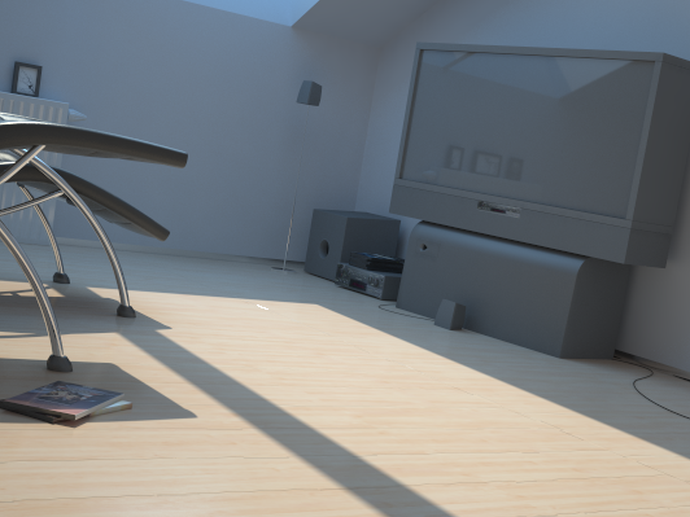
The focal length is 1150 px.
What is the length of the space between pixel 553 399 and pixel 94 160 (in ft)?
11.5

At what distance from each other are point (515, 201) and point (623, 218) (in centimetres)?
67

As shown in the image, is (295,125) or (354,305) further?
(295,125)

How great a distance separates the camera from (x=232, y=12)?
705cm

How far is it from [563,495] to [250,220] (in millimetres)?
4667

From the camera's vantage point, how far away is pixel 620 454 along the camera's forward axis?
11.4ft

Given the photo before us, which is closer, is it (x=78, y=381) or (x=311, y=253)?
(x=78, y=381)

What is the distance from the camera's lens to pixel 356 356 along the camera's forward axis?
449cm

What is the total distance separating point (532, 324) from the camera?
5468 mm

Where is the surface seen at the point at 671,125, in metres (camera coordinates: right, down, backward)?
(1.48, -0.61, -5.15)

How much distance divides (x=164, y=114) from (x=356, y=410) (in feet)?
12.5

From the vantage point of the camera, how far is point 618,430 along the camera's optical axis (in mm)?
3829

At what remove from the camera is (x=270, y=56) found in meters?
7.23

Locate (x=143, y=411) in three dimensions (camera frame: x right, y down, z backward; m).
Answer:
(-0.54, 0.41, -3.11)

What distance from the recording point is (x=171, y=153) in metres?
3.62

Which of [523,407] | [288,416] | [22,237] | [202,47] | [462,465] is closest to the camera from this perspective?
[462,465]

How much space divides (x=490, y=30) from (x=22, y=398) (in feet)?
14.6

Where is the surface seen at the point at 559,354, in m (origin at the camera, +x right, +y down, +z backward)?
(1.00, 0.45, -5.31)

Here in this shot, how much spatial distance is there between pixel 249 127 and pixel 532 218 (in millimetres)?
2317

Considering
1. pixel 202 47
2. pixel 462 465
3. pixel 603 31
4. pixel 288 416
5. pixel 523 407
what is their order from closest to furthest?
pixel 462 465, pixel 288 416, pixel 523 407, pixel 603 31, pixel 202 47

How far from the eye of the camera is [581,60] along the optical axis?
17.8 ft

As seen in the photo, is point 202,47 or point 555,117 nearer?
point 555,117

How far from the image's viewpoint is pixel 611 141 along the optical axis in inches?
206
